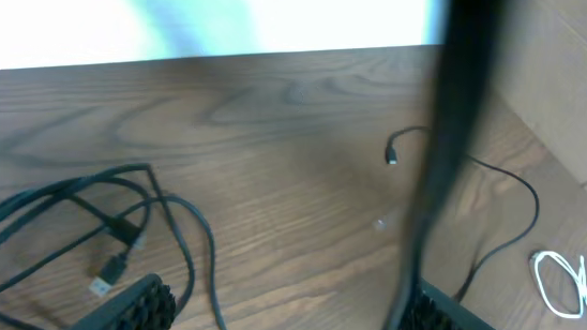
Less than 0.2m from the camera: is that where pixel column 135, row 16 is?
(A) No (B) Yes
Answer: (A) No
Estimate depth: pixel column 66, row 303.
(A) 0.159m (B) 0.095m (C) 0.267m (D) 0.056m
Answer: (C) 0.267m
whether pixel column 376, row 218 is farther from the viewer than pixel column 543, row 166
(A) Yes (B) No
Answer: (B) No
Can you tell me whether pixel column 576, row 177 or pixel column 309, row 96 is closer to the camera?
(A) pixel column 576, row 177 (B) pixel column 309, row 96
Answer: (B) pixel column 309, row 96
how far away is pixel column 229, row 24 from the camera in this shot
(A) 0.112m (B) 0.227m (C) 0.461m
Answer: (C) 0.461m
